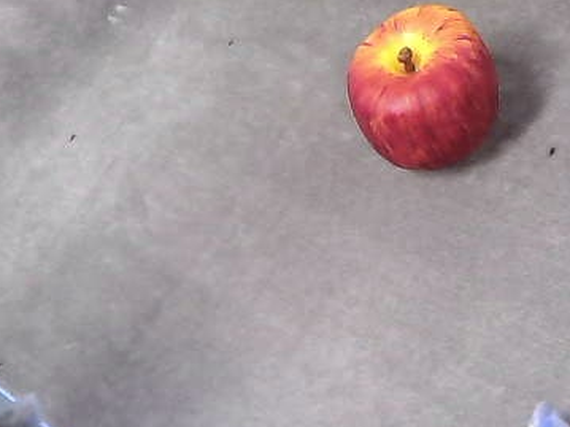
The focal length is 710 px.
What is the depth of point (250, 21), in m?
0.457
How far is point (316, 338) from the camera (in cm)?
36.1
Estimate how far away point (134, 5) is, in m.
0.500
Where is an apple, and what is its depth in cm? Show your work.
Location: (423, 80)
Endpoints: (381, 24), (468, 154)
Apparent span = √((468 − 381)² + (154 − 24)²) = 156 px
Actual span ≈ 7.4 cm
Depth = focal length × actual span ÷ apparent span = 710 × 7.4 ÷ 156 = 33.7 cm
